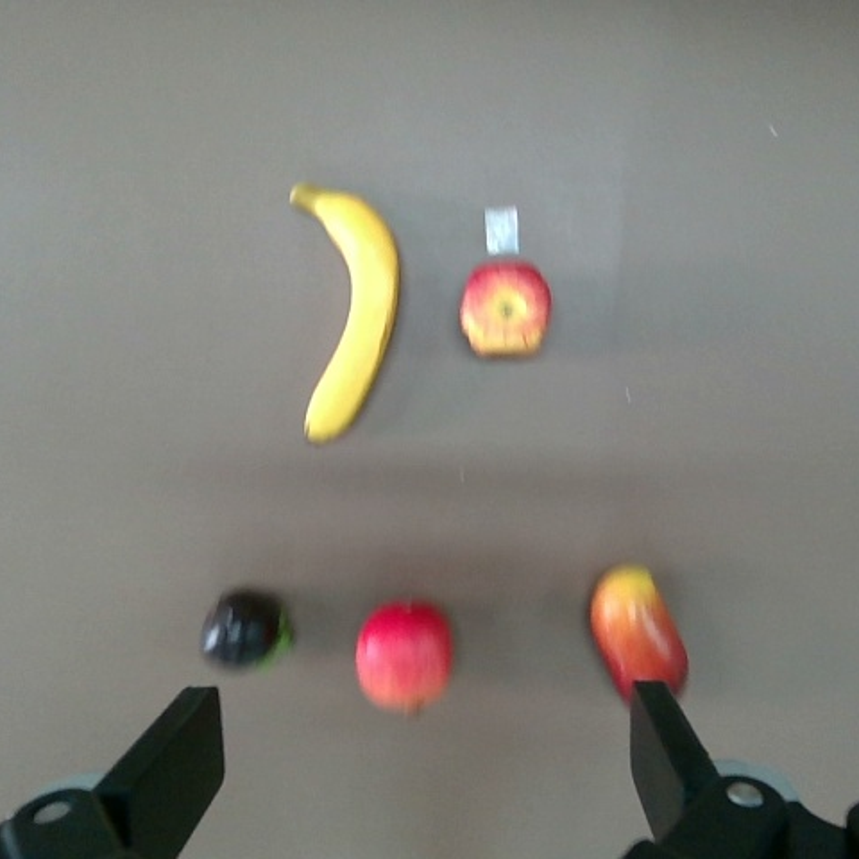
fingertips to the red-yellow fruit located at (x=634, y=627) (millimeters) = 394
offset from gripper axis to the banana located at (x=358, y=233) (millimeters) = left: 74, up: 179
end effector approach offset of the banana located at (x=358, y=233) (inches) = 13.9
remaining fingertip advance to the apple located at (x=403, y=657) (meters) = 0.347
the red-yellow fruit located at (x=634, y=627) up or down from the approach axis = down
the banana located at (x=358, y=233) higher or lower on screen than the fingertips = higher
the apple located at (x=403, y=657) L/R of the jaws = left
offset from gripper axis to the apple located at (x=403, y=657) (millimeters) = left: 44, down: 135
